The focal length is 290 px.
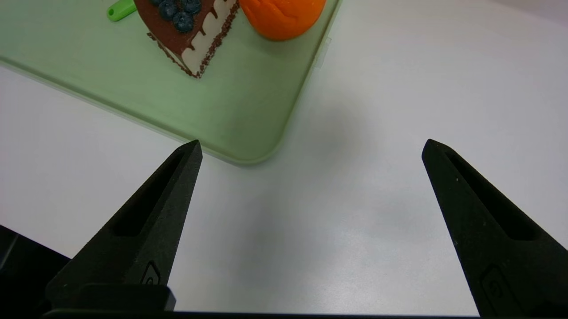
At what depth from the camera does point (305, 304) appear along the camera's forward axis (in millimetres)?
247

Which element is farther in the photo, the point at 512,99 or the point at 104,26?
the point at 104,26

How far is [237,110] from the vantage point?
0.265 metres

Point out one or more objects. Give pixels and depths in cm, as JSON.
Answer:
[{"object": "chocolate cake wedge", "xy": [191, 31], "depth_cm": 22.7}, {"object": "orange", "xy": [282, 15], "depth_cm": 21.5}, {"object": "green tray", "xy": [222, 115], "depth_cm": 26.6}]

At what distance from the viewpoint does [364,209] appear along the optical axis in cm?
25.2

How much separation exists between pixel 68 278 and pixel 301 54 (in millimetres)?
248

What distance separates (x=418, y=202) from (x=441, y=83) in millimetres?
110

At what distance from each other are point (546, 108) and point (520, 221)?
0.825ft

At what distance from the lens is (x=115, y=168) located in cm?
26.9

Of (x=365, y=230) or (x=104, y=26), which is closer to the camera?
(x=365, y=230)

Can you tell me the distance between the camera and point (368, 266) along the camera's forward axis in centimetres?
24.7

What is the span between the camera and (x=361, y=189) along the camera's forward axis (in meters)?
0.254

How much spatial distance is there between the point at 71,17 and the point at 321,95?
26.0 centimetres

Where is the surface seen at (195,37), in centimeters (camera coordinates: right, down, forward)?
(-7.3, -9.9, 22.9)

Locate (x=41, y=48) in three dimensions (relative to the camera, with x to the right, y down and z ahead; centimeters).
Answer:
(-24.3, -11.2, 28.2)

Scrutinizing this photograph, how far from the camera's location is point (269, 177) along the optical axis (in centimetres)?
26.0

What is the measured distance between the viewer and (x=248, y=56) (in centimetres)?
26.9

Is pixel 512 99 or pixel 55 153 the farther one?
pixel 55 153
